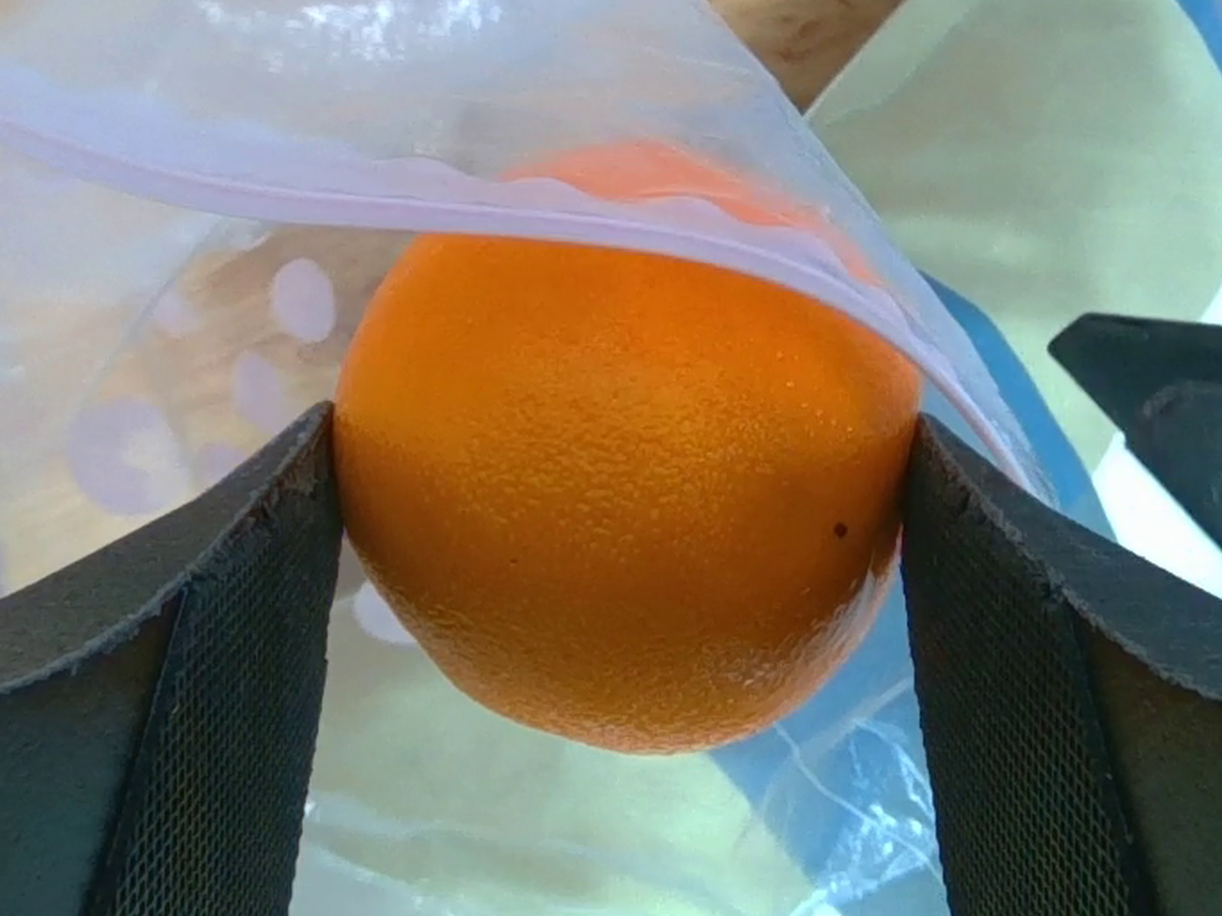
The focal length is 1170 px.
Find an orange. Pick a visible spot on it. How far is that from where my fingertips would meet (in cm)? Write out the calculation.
Where the fingertips would meet: at (629, 437), depth ≈ 14.9 cm
Orange: at (623, 423), depth ≈ 11.9 cm
Forward = object depth − fingertip depth = 11.9 − 14.9 = -3.0 cm
Right of the fingertips ≈ 0.0 cm
Down from the fingertips ≈ -0.5 cm
Straight-line distance = √(forward² + right² + down²) = √((-3.0)² + 0.0² + (-0.5)²) = 3.0 cm
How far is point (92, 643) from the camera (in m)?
0.075
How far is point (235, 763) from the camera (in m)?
0.096
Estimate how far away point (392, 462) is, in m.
0.125
